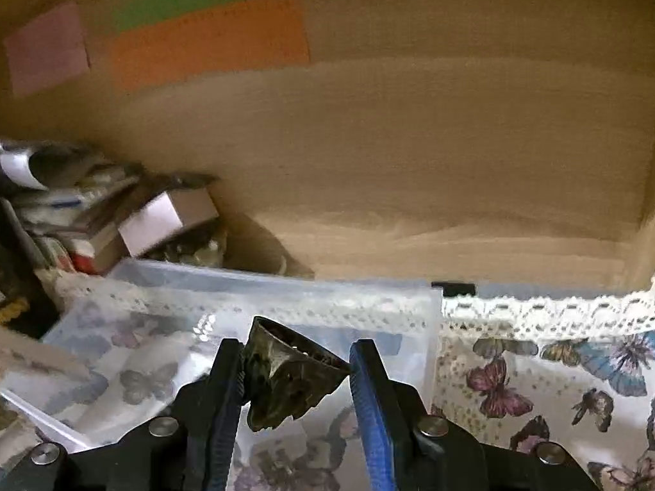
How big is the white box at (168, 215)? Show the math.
True size ≈ 9.5 cm
Edge pixels: (122, 238), (209, 195)
Size in the image = √((209 - 122)² + (238 - 195)²) = 97 px
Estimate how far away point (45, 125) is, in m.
0.400
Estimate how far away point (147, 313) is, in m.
0.344
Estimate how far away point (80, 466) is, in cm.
6.5
